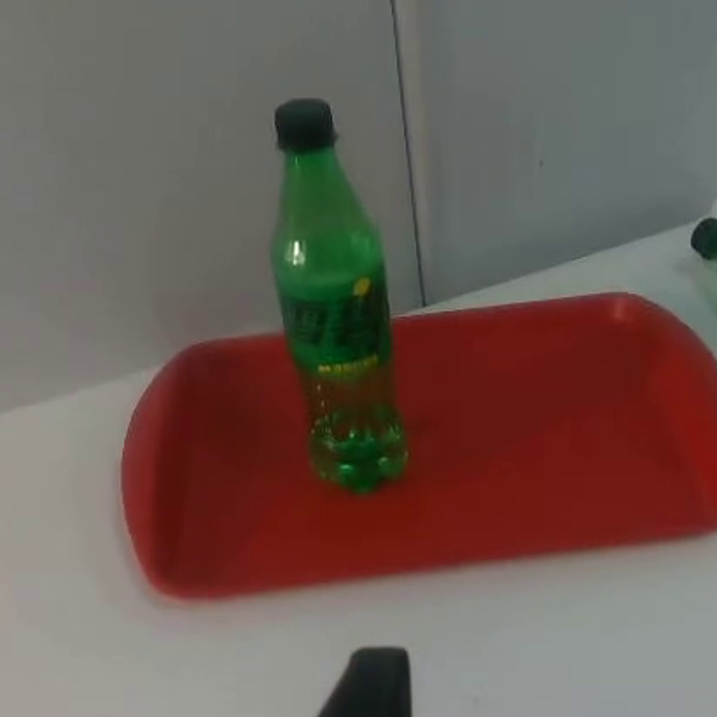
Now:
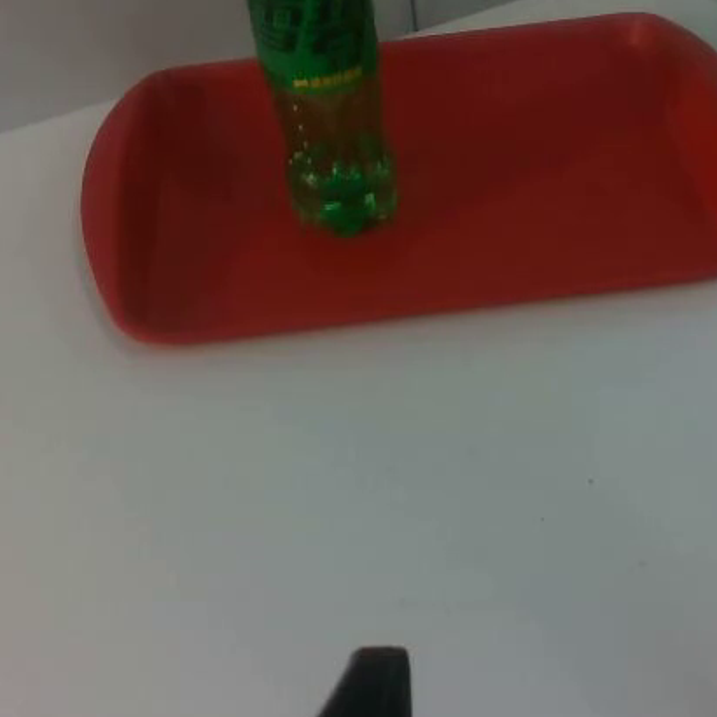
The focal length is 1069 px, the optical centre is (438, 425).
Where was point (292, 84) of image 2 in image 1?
[317, 369]
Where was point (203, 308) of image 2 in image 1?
[230, 564]
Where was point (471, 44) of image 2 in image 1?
[473, 320]
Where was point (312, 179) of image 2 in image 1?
[331, 444]
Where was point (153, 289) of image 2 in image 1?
[183, 546]
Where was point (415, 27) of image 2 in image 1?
[423, 303]
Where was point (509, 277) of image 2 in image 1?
[511, 532]
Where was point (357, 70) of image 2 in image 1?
[374, 358]
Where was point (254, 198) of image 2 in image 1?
[278, 459]
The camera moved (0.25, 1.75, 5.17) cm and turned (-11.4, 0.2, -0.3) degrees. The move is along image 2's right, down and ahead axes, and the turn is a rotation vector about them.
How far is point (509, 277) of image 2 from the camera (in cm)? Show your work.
Same point in image 1: (511, 532)
Lens distortion: small
With the camera's turn undone = (511, 532) rotated by (11.4, -0.2, 0.3) degrees = (507, 319)
Parallax in y = 319 - 277 = 42 px
Pixels from centre = 319 - 425 = -106 px
Depth = (focal length * move down - pixels from centre * move ahead) / parallax = (1069 * 1.75 - (-106) * 5.17) / 42 = (1870.75 - (-548.02)) / 42 = 2418.77 / 42 = 57.6 cm
